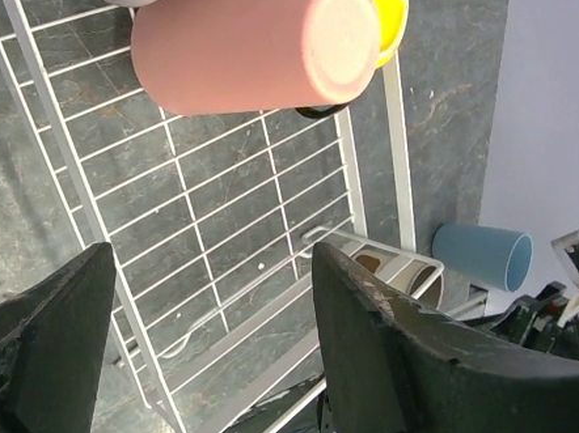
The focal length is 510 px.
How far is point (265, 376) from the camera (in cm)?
36.9
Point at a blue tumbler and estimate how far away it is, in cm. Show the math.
Pixel: (491, 257)
Edges: (474, 280), (487, 228)
Size in the image = sqrt((487 - 474)^2 + (280 - 228)^2) = 54 px
True size ≈ 6.9 cm
Depth = focal length * true size / size in the image = 510 * 6.9 / 54 = 65.2 cm
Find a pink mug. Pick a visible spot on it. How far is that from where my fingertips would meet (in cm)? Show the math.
Where the fingertips would meet: at (210, 251), depth ≈ 14.9 cm
Pink mug: at (256, 42), depth ≈ 24.5 cm
Ahead = object depth - fingertip depth = 24.5 - 14.9 = 9.6 cm
Right of the fingertips ≈ 2.0 cm
Down from the fingertips ≈ -8.8 cm
Total distance = sqrt(ahead^2 + right^2 + down^2) = sqrt(9.6^2 + 2.0^2 + (-8.8)^2) = 13.2 cm
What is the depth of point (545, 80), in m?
0.729
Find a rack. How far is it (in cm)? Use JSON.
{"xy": [208, 206], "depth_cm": 43.5}
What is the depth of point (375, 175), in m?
0.585
